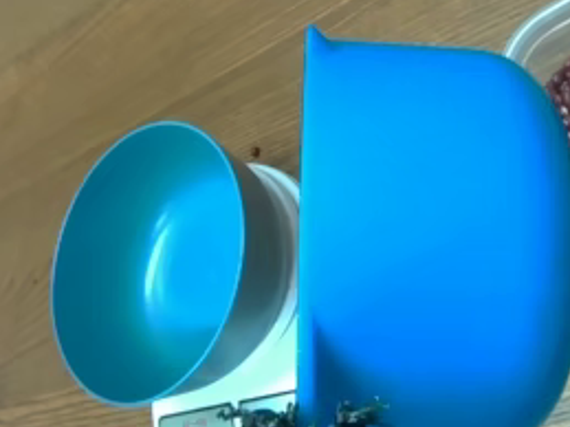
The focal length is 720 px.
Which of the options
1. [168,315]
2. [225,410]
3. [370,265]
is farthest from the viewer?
[168,315]

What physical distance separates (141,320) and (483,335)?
41.2 cm

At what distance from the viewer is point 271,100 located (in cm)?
52.9

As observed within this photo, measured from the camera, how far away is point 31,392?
0.626m

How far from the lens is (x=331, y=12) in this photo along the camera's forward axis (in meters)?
0.513

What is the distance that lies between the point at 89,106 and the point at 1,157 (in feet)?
0.466

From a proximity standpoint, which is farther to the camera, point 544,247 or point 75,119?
point 75,119

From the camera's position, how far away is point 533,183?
0.332 feet

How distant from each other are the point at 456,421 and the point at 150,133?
0.367 meters

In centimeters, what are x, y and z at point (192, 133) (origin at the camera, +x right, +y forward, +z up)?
(-5.3, 41.8, 4.7)

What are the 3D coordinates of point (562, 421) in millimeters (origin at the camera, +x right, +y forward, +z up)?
(138, 351, -104)

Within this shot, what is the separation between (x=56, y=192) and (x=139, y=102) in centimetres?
12.4

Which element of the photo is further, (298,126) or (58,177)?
(58,177)

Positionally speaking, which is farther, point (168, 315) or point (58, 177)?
point (58, 177)

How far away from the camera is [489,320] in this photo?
3.84 inches

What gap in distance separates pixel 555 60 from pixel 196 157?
0.221m

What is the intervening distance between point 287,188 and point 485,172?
36.5 centimetres

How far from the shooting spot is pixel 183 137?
1.425 feet

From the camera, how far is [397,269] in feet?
0.316

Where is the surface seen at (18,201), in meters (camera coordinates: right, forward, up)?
(-0.259, 0.713, 0.012)

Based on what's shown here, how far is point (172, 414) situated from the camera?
489mm

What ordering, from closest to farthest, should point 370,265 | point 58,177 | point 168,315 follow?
1. point 370,265
2. point 168,315
3. point 58,177

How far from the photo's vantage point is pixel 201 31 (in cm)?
59.9
